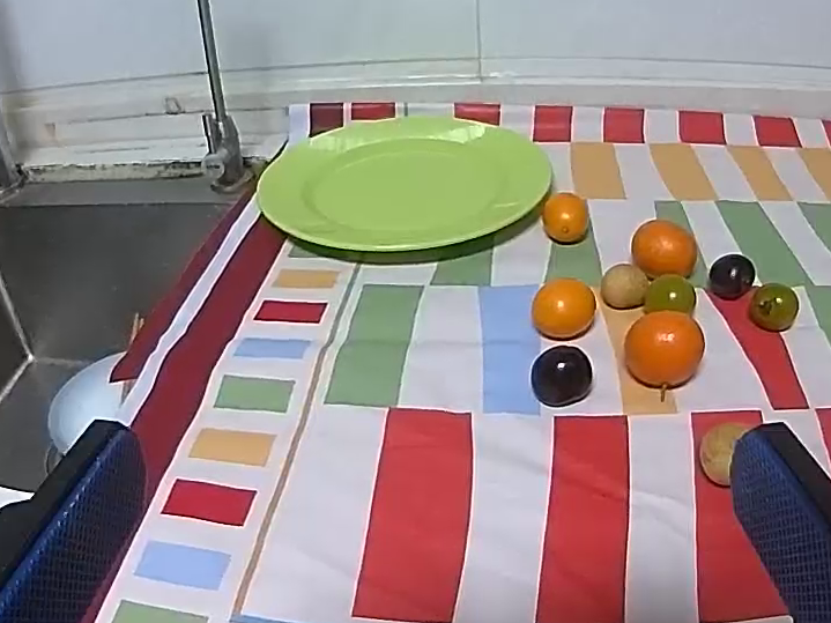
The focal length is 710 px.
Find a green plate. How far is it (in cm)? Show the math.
Position in the image: (378, 184)
Opposite edges: (258, 184), (549, 184)
Apparent span = 549 - 258 = 291 px
Real span ≈ 21.6 cm
Depth = focal length * real span / apparent span = 710 * 21.6 / 291 = 52.7 cm
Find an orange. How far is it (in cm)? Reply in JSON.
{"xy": [667, 340], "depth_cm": 32.7}
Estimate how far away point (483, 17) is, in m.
0.62
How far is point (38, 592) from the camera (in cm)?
6.9
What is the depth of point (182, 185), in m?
0.62
